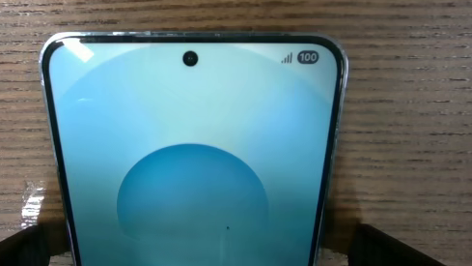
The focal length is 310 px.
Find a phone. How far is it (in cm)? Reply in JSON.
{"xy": [194, 114], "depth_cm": 7.8}
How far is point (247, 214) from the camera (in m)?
0.088
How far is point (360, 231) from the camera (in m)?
0.091
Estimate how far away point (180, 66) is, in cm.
7.5
